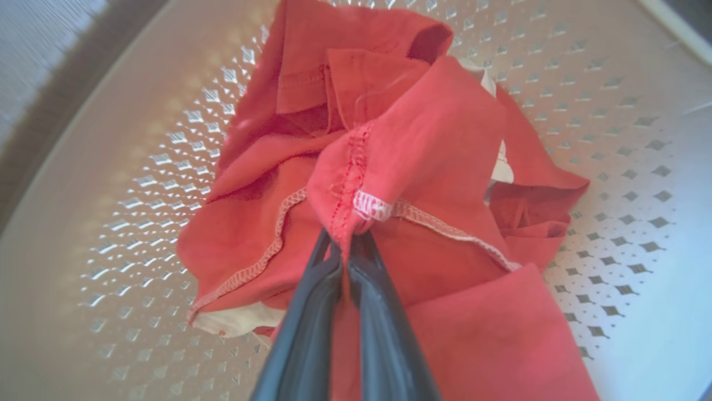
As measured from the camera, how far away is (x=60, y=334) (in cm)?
24.3

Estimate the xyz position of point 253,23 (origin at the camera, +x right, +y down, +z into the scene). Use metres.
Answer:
(-0.093, -0.155, 0.249)

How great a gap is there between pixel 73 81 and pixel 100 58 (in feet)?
0.116

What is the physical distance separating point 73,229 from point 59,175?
0.182 feet

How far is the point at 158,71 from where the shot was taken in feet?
0.819

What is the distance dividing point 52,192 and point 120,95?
0.115 meters

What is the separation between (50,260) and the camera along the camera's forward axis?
0.245 metres

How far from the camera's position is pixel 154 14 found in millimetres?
249

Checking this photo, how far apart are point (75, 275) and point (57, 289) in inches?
1.17

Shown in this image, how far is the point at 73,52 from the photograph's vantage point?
0.250 metres

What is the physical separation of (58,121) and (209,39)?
0.553 ft

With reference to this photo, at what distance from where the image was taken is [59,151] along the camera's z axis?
0.821 ft

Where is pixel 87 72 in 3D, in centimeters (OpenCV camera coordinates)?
(-25.5, -11.5, 24.8)

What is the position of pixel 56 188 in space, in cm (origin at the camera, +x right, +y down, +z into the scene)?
(-28.5, -0.4, 24.8)

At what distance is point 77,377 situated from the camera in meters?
0.240

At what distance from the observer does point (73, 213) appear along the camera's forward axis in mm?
244

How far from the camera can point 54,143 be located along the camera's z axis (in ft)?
0.821

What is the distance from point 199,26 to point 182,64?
0.039m
